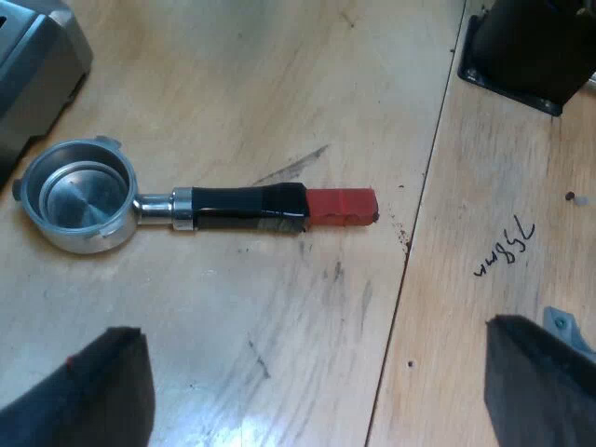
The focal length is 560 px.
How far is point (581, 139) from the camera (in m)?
0.474
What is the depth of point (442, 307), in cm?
37.2
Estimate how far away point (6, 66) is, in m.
0.311
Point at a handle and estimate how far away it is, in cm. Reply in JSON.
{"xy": [274, 207], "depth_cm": 34.8}
